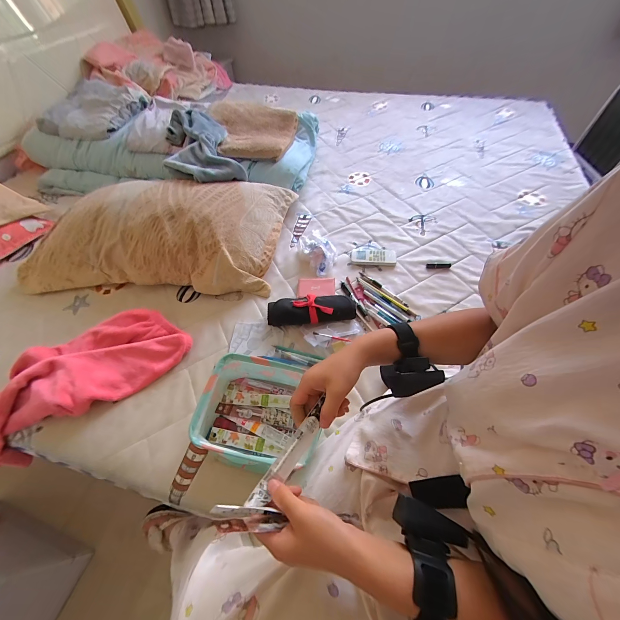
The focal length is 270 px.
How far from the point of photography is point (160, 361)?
23.79 inches

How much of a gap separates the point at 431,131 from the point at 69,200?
1.539m

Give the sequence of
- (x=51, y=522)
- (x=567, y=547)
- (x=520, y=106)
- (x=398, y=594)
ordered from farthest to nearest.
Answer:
(x=520, y=106)
(x=51, y=522)
(x=398, y=594)
(x=567, y=547)

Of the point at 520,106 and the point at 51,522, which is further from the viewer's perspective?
the point at 520,106

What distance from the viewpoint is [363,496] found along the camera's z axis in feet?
1.177

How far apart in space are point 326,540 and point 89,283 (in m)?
0.864

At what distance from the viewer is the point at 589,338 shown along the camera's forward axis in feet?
0.618

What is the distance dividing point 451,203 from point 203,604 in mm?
1138

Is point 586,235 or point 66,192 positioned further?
point 66,192

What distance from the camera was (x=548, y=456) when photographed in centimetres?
20.2

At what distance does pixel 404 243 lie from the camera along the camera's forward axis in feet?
2.692

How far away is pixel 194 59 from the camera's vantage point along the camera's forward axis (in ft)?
4.328

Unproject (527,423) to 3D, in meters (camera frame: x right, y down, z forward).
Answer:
(0.171, 0.089, 0.210)

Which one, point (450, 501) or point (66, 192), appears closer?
point (450, 501)

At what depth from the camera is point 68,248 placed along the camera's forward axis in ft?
2.393

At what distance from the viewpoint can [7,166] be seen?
1.084m

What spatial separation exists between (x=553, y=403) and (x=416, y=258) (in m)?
0.637

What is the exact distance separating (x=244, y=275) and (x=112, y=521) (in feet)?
2.775

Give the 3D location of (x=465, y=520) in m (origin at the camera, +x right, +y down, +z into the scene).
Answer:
(0.175, 0.237, 0.301)

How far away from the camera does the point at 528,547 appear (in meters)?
0.207

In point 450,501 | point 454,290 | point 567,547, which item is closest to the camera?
point 567,547

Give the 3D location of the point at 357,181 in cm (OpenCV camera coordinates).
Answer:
(18.4, -50.0, 104.0)

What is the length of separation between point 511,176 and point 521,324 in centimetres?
109.7
